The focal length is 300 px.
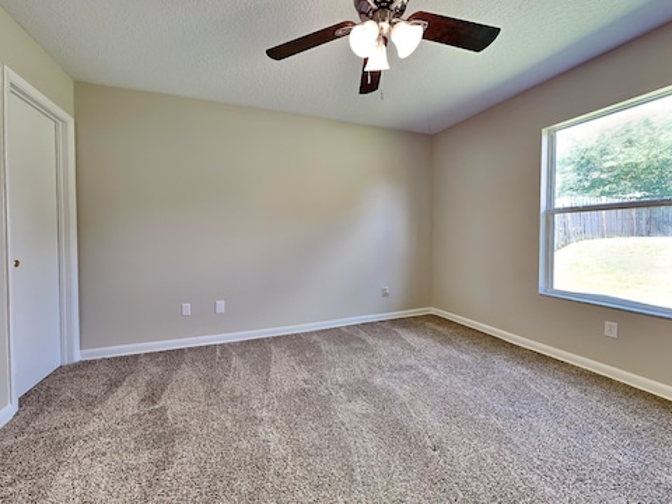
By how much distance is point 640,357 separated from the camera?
7.71 ft

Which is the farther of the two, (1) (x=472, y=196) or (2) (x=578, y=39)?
(1) (x=472, y=196)

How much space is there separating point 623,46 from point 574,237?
1441 mm

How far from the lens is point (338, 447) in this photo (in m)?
1.60

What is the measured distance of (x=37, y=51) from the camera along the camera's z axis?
199 centimetres

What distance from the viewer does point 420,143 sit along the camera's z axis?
4195 millimetres

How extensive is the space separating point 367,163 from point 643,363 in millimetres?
3022

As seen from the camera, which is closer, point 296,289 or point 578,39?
point 578,39

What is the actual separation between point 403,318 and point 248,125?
299cm

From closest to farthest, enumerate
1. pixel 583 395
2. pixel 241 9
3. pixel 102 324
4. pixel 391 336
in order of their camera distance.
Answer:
pixel 241 9
pixel 583 395
pixel 102 324
pixel 391 336

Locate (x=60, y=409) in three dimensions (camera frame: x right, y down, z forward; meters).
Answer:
(-1.77, 1.01, 1.82)

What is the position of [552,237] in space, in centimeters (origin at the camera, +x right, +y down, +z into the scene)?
(200, -13, 301)

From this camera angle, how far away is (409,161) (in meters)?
4.13

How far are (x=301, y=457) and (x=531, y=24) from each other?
2.92 meters

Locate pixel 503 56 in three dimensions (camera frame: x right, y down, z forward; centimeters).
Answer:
(125, -148, 242)

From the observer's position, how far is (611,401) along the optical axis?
2.16 m

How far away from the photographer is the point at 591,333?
8.65 feet

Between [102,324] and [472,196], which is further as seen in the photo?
[472,196]

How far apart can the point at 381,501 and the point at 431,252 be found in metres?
3.41

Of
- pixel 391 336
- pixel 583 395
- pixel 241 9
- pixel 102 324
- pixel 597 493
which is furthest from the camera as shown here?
pixel 391 336

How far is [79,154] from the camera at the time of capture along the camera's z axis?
8.21ft

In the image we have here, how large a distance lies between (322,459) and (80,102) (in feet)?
11.0

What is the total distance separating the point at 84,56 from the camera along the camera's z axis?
2.14 m
